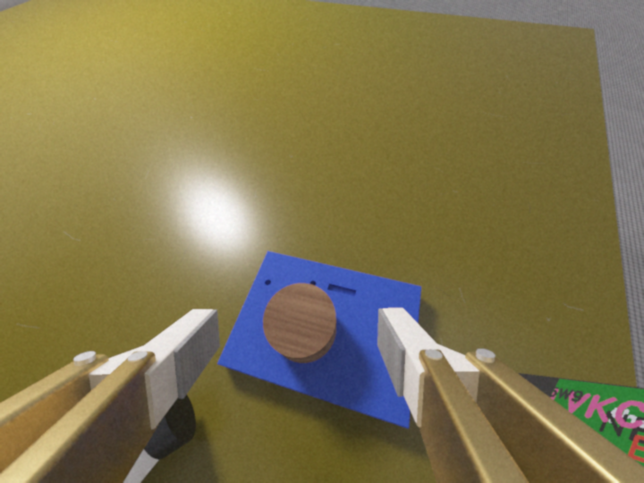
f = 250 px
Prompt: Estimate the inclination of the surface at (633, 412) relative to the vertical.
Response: about 12 degrees

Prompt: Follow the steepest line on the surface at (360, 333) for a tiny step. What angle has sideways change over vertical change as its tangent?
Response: about 90 degrees

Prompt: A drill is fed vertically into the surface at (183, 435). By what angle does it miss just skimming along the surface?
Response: about 0 degrees

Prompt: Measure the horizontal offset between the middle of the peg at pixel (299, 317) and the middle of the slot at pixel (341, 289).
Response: about 36 mm

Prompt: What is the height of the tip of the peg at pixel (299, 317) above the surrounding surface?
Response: about 26 mm

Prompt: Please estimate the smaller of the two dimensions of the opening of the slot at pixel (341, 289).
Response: about 5 mm

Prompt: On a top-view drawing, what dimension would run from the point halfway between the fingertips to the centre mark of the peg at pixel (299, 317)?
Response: about 12 mm

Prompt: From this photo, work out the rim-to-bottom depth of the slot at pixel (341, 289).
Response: about 3 mm

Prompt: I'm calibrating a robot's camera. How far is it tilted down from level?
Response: about 59 degrees

